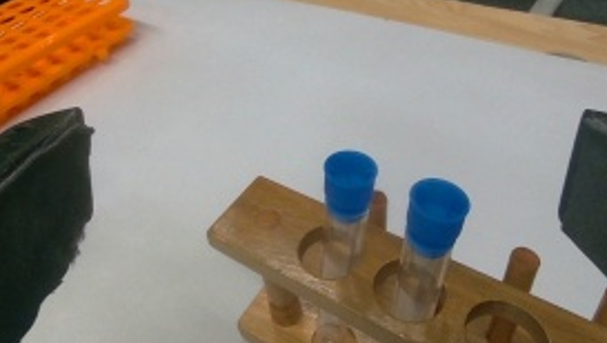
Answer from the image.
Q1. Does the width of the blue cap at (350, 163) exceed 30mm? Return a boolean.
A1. False

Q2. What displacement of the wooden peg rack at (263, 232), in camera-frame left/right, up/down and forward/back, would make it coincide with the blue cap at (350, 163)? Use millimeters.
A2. right: 27, up: 30 and back: 31

